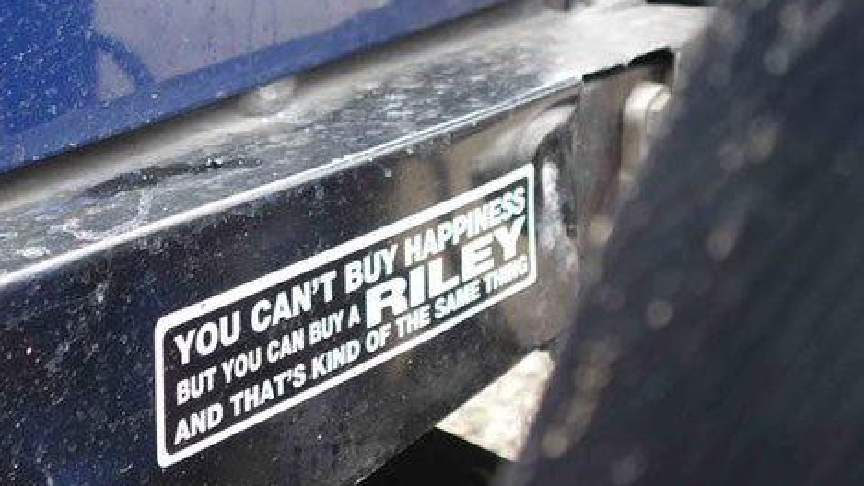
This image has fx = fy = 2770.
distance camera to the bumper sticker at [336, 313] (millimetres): 873
